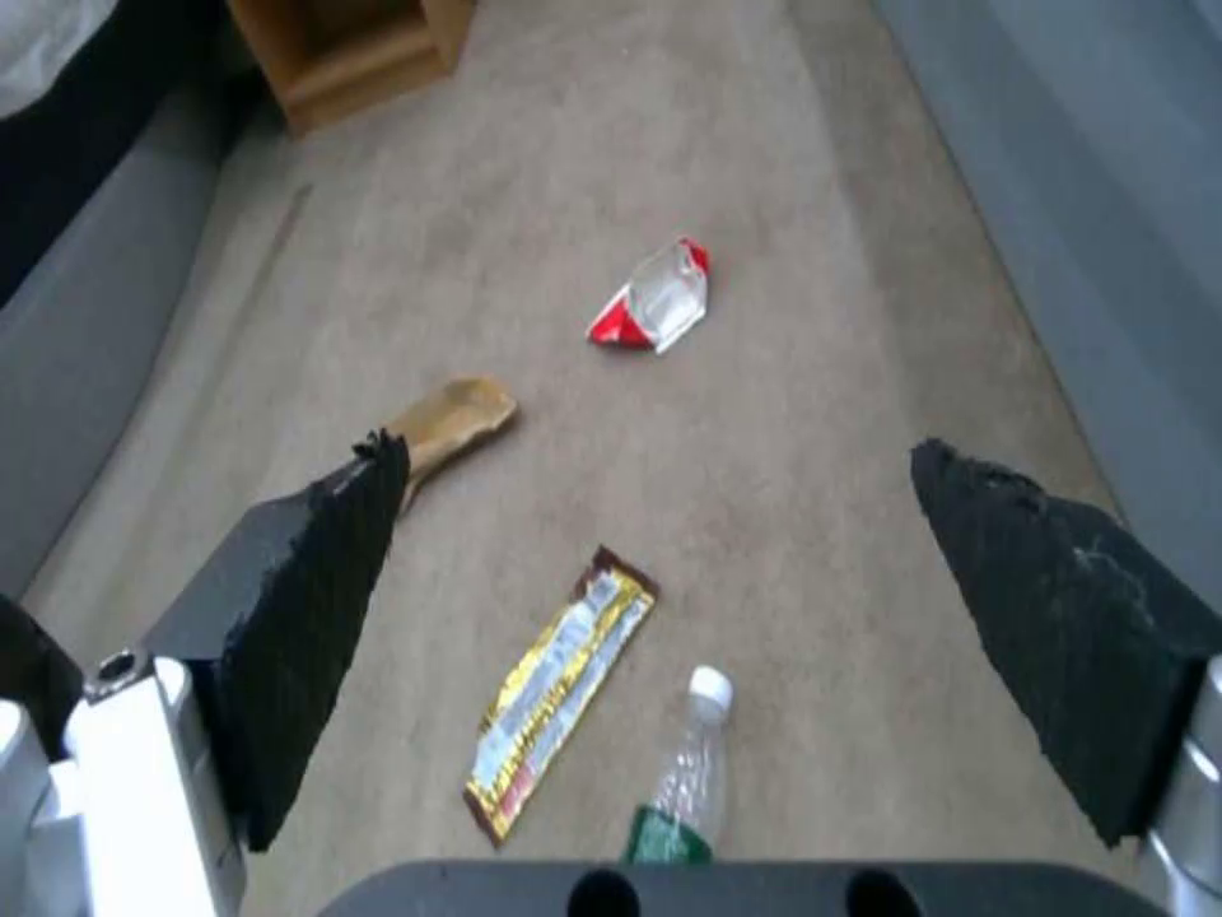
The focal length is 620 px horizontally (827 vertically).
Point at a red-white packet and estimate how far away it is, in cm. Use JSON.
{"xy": [652, 299], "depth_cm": 72.0}
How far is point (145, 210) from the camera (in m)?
1.12
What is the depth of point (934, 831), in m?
0.41
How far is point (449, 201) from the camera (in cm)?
104.5
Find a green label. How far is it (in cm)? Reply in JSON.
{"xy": [670, 839], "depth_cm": 39.9}
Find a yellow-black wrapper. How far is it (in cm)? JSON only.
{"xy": [560, 693], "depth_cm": 53.1}
